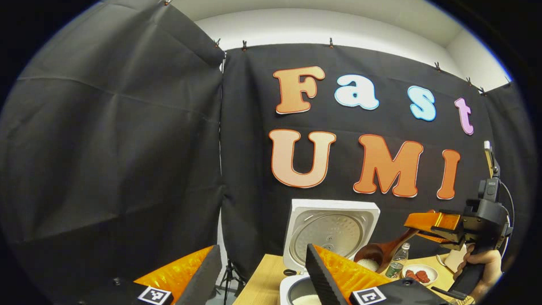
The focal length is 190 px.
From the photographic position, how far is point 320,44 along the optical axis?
0.950 metres

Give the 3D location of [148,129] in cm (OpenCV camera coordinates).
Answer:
(-41.9, -10.5, 52.3)

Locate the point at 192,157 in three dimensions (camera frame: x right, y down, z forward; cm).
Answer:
(-35.3, 1.8, 77.0)

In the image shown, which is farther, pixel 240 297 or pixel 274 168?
pixel 274 168

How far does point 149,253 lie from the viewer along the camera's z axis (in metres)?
0.444

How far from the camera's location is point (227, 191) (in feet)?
3.206

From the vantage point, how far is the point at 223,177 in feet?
3.270

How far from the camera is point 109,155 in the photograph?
0.367m

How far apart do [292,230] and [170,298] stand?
1.261ft

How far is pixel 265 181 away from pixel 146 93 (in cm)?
74.1

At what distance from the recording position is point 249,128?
100.1cm

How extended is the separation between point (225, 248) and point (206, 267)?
1.033m

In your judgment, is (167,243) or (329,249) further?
(167,243)

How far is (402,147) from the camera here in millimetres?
752

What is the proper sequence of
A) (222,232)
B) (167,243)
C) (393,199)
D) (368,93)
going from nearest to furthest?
(167,243)
(393,199)
(368,93)
(222,232)

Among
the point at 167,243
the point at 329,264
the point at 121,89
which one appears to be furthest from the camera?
the point at 167,243

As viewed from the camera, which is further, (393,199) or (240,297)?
(393,199)

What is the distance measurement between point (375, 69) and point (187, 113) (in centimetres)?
105.3

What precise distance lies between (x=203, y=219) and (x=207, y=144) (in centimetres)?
42.8

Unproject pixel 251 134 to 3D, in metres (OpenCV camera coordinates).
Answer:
(-0.107, -0.113, 0.996)

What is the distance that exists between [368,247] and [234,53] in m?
1.363

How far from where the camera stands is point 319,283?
9.3cm

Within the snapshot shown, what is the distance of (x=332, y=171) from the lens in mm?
846
